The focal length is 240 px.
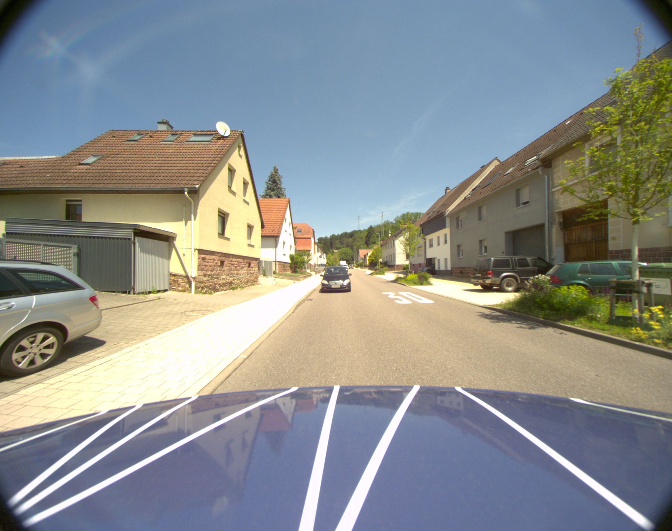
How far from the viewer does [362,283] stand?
21.6 m

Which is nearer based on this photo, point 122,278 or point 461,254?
point 122,278

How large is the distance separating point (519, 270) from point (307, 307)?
10.3 metres

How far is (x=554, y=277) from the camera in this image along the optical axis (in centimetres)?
860

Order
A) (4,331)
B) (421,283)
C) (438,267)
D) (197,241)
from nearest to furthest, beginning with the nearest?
(4,331), (197,241), (421,283), (438,267)

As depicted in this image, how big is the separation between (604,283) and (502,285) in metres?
3.71

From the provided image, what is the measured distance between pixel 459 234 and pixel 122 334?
24.9 metres

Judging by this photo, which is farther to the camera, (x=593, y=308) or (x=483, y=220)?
(x=483, y=220)

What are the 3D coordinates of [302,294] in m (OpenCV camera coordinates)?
(-1.97, 1.47, 13.33)

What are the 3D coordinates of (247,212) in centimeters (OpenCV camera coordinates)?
(-592, -367, 1549)

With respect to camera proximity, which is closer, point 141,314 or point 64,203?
point 141,314

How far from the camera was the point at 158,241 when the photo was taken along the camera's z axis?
10165 millimetres

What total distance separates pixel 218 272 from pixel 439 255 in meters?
24.3

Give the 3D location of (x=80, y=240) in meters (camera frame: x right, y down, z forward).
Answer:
(-9.02, -0.96, 8.28)

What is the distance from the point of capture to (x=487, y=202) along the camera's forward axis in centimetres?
1875

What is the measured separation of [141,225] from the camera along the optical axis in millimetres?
10198

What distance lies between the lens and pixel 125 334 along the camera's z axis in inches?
199

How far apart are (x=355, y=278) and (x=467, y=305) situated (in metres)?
20.6

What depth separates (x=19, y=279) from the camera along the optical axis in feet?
9.89

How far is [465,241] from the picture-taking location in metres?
22.1

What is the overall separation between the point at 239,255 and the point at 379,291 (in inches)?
351

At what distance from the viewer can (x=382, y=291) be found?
49.3 ft

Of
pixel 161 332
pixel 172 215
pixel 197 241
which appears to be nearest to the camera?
pixel 161 332
